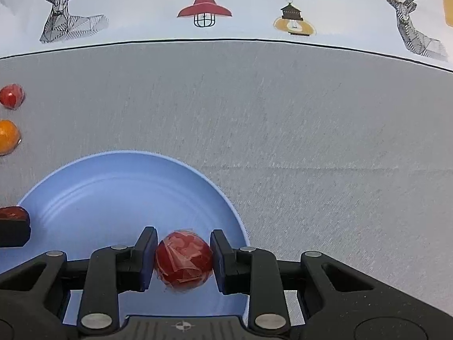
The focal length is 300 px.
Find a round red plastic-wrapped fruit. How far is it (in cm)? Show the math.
Location: (183, 260)
Opposite edges: (165, 283), (201, 238)
Apparent size = sqrt((201 - 165)^2 + (283 - 238)^2) = 58 px
Real size ≈ 2.6 cm
Distance = focal length * real size / apparent size = 300 * 2.6 / 58 = 13.4 cm
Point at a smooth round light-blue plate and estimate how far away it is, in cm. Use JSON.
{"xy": [98, 201], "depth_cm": 24.7}
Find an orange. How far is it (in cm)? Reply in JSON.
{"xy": [4, 136], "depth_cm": 27.8}
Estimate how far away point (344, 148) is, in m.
0.267
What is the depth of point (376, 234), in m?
0.213
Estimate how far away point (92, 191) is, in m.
0.251
